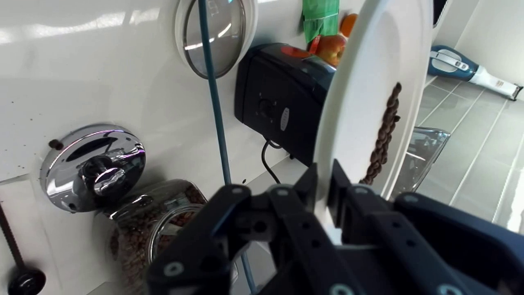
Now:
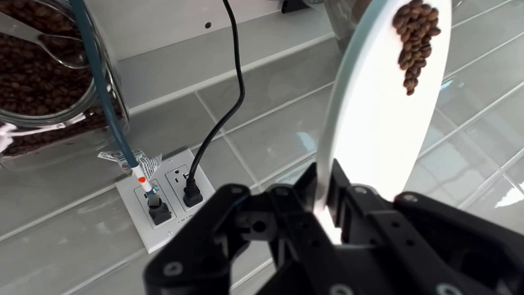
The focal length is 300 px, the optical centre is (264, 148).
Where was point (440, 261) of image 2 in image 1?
on the gripper
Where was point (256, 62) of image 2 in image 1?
hidden
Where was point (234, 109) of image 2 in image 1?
hidden
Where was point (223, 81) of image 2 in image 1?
hidden
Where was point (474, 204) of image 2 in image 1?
hidden
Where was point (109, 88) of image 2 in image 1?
hidden
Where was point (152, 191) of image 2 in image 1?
out of view
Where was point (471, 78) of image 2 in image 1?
[435, 175]
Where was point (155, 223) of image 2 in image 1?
out of view
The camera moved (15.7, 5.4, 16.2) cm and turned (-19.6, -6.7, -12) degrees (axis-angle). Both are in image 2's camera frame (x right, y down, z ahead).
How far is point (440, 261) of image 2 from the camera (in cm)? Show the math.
In image 1: it moves with the camera, so can't triangulate
Estimated depth: about 7.7 cm
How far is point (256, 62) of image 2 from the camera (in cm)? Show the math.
In image 1: hidden, so can't triangulate
Estimated depth: about 57.9 cm
